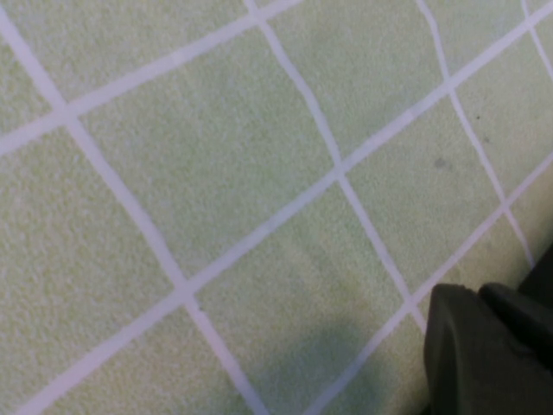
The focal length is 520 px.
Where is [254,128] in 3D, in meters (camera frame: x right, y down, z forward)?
(-0.004, -0.019, 0.113)

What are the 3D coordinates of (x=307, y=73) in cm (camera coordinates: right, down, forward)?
(0.8, -3.3, 12.1)

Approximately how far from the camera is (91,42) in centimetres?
9.7

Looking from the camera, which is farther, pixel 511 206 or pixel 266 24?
pixel 511 206

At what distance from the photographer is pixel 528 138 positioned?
0.163 m

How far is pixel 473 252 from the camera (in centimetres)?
14.7

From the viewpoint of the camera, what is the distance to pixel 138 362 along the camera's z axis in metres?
0.100

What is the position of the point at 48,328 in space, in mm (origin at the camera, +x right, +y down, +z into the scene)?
(-40, 20, 93)

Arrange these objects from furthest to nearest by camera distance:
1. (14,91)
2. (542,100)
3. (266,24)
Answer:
1. (542,100)
2. (266,24)
3. (14,91)

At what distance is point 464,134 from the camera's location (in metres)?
0.148

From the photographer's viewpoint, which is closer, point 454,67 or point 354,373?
point 354,373

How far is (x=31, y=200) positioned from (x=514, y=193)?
0.434ft

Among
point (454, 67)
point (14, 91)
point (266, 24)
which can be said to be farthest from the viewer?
point (454, 67)

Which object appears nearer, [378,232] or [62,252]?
[62,252]

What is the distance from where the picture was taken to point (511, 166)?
15.8 centimetres

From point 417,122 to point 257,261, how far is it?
6.0 cm

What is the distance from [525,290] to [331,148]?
0.257 ft

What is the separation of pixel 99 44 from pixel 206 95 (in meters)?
0.022

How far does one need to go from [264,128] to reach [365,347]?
0.058m

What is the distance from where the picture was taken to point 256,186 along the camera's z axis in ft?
0.370

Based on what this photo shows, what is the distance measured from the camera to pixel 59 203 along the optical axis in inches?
3.70

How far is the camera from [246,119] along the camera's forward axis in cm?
11.2

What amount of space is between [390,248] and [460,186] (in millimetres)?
31
